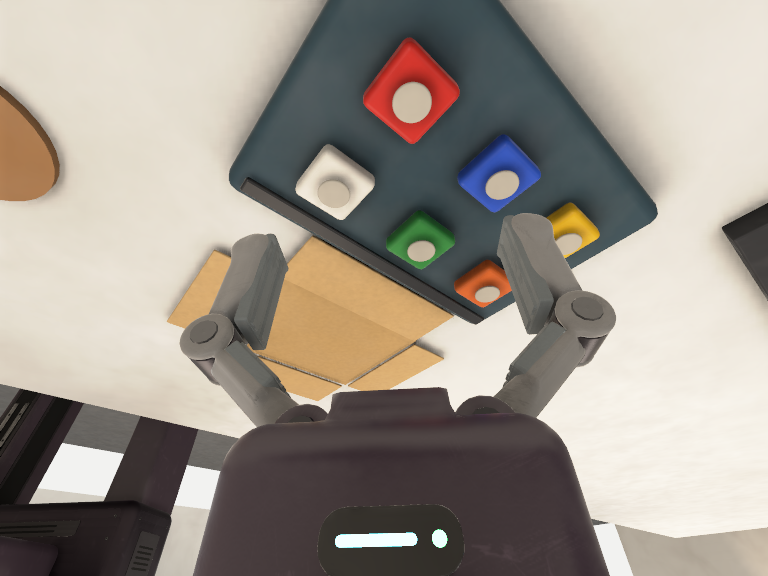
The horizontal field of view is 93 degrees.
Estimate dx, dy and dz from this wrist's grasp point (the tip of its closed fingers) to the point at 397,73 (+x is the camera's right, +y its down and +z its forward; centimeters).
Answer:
(0.5, -9.0, 6.0)

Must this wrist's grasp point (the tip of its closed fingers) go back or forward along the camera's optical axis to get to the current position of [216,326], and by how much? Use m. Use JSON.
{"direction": "back", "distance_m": 0.029}

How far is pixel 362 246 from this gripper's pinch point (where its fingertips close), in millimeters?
162

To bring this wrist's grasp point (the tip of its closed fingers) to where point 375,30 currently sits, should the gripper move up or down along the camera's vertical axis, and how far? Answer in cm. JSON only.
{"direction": "up", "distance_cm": 10.9}

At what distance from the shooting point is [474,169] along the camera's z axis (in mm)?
221

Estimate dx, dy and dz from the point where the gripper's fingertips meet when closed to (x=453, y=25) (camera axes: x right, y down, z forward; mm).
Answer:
(32, -111, 58)

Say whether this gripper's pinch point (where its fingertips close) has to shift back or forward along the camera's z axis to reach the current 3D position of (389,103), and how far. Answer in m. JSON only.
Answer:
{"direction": "forward", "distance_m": 0.071}

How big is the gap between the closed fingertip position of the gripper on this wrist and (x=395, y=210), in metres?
0.144

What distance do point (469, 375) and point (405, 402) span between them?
1.465ft

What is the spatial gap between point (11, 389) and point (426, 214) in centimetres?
296.7

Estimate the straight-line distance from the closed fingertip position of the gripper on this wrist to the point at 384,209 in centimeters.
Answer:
14.3

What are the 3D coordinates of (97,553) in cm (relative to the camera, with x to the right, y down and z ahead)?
(-48.9, 45.3, 62.7)

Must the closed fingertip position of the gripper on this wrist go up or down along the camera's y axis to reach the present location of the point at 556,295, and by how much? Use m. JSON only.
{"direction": "down", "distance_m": 0.017}

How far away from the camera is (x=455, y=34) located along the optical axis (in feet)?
0.589

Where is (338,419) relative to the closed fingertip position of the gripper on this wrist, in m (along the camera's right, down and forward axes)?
(-0.010, 0.038, -0.055)

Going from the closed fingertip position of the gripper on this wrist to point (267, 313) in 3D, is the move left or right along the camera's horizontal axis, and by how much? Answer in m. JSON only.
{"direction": "left", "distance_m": 0.035}

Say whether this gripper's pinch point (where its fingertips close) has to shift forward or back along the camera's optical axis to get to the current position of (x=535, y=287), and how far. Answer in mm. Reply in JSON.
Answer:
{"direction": "back", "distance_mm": 27}

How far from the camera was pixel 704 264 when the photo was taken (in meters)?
0.335

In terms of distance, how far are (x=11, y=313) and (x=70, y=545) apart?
1.713ft

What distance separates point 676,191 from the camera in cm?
27.6
